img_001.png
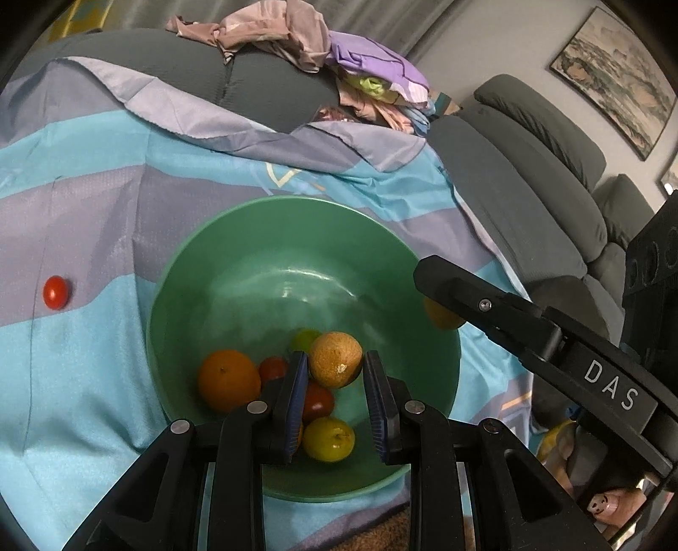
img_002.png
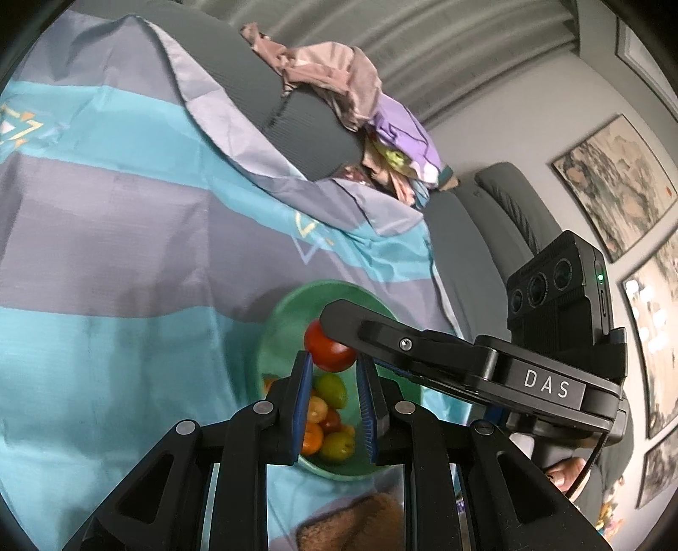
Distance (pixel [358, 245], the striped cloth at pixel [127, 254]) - 53.4 centimetres
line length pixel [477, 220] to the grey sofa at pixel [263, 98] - 82.7 centimetres
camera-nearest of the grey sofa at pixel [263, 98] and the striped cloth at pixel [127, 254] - The striped cloth
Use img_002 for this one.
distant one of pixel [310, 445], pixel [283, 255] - Pixel [283, 255]
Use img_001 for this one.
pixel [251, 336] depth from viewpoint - 20.0 centimetres
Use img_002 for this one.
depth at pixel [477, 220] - 86.3 centimetres
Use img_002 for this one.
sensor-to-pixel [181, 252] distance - 23.6 centimetres
